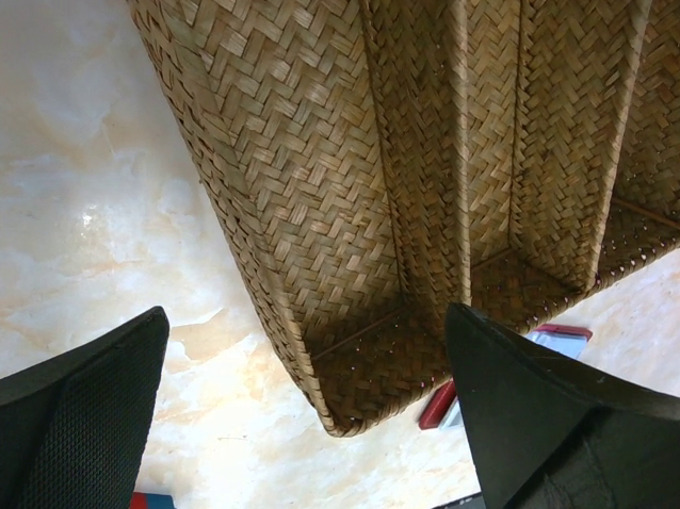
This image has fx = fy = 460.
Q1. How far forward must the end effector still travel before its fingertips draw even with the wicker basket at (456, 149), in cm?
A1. 6 cm

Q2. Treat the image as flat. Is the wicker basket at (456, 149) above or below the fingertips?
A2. above

